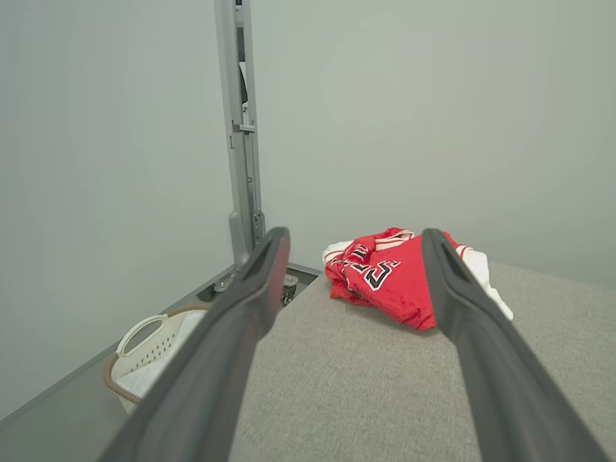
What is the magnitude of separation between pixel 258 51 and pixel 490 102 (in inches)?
23.65

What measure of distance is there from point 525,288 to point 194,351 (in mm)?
470

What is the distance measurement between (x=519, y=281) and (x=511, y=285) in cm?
2.2

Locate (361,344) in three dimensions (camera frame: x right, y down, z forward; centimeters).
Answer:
(5.6, 11.9, 34.1)

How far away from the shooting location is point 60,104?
57.3 cm

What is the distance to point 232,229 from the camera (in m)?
1.01

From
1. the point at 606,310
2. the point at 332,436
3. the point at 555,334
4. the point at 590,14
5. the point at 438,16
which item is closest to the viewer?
the point at 332,436

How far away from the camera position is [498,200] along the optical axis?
698mm

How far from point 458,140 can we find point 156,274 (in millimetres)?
763

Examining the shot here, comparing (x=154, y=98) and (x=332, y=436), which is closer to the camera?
(x=332, y=436)

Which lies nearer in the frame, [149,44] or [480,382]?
[480,382]

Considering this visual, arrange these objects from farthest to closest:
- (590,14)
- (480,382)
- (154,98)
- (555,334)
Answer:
(154,98), (590,14), (555,334), (480,382)

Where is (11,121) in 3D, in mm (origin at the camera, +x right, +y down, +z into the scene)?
(-449, -166, 522)

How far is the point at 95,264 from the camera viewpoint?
26.81 inches

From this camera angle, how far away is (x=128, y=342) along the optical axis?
68.9 centimetres

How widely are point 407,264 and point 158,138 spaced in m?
0.61

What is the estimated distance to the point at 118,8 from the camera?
2.007ft

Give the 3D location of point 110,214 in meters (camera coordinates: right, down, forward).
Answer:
(-0.389, -0.034, 0.687)

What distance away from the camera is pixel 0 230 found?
0.54 meters

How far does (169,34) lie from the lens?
711 mm

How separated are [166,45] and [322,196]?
0.50 meters

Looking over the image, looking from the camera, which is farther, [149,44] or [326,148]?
[326,148]

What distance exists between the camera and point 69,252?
24.96 inches
